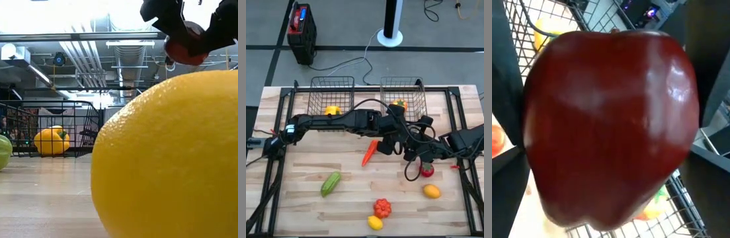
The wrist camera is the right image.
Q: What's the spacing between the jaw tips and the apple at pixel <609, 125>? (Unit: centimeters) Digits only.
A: 4.7
